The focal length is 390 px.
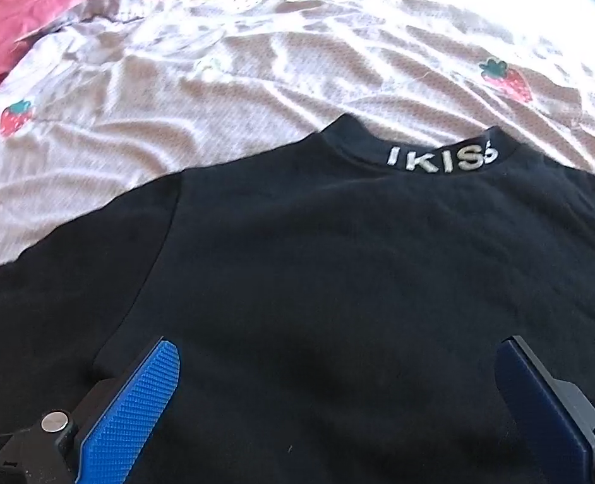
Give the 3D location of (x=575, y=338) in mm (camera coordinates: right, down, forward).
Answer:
(172, 62, 193)

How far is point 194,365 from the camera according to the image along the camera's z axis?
0.20 m

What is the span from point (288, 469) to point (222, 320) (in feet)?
0.29

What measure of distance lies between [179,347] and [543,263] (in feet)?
0.77

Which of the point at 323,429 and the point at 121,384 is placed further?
the point at 323,429

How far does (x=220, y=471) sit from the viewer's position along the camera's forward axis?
0.532 feet

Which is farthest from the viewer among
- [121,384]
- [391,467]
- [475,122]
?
[475,122]

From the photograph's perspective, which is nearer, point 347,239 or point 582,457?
point 582,457

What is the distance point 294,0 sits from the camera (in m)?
0.45

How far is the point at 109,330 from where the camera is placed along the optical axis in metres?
0.20

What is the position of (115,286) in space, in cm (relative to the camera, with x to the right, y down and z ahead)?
(-11.3, 2.7, 22.2)

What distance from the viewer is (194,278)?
0.740ft

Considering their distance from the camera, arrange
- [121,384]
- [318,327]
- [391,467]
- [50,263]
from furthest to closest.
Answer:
[50,263] > [318,327] > [391,467] > [121,384]

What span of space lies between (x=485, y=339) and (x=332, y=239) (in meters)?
0.11

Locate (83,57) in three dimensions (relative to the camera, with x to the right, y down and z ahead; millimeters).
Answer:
(-304, -251, 438)

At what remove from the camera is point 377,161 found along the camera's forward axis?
0.881 feet

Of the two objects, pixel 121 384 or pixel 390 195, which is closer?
pixel 121 384

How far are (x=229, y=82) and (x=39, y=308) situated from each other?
24.6 cm

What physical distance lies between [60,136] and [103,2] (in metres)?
0.30

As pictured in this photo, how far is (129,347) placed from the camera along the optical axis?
0.19 m

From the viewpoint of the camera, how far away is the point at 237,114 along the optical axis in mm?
313

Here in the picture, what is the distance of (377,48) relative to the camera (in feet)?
1.17

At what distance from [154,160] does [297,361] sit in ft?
0.64
